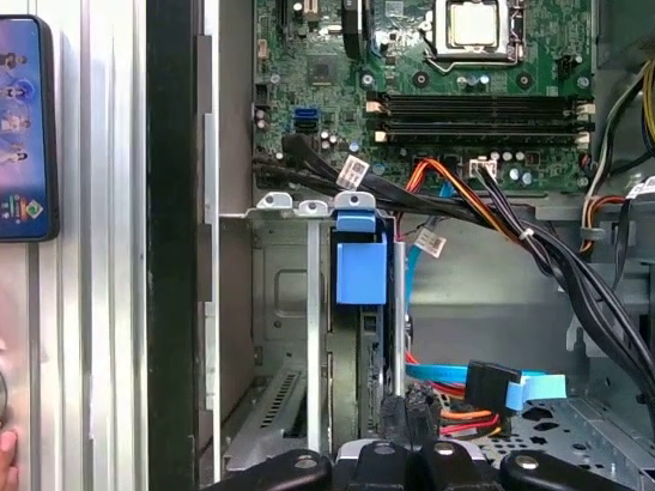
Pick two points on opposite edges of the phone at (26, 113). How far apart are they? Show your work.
True size ≈ 16.5 cm
Edges: (26, 16), (26, 241)
Size in the image = 241 − 16 = 225 px
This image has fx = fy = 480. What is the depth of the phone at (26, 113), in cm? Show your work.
Distance = focal length × true size / size in the image = 480 × 16.5 / 225 = 35.2 cm
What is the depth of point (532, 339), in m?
0.366
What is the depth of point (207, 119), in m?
0.191
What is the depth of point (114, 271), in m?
0.363
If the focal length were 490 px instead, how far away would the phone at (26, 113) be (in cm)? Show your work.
Distance = focal length × true size / size in the image = 490 × 16.5 / 225 = 35.9 cm
